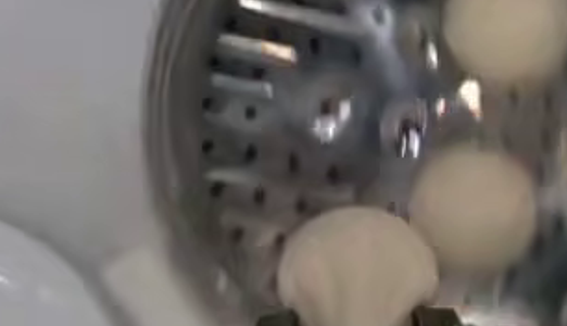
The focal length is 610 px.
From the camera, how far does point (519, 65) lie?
0.342 meters

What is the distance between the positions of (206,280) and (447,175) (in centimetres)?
14.4

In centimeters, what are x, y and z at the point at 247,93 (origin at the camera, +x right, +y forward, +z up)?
(-2.0, 34.6, 3.9)

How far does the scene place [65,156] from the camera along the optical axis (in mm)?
483

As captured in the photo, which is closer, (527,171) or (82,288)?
(527,171)

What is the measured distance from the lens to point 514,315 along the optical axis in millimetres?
352

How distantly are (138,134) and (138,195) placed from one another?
0.162 feet

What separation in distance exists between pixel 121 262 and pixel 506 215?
0.313 m

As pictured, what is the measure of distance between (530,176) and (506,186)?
37 millimetres

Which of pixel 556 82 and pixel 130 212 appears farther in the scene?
pixel 130 212

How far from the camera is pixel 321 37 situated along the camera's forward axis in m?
0.350

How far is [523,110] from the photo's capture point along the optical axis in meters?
0.363

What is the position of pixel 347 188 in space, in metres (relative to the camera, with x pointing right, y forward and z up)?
(0.038, 0.358, -0.015)

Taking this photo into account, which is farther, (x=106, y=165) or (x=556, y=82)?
(x=106, y=165)

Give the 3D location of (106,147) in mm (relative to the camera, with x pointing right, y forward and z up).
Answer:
(-137, 489, 12)

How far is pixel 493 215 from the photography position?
325mm

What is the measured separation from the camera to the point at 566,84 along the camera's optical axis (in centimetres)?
36.0

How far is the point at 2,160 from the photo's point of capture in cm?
47.4

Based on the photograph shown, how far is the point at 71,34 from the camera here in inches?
18.69

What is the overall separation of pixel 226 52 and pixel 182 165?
6.8cm

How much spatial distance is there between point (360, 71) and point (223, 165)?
9.6cm
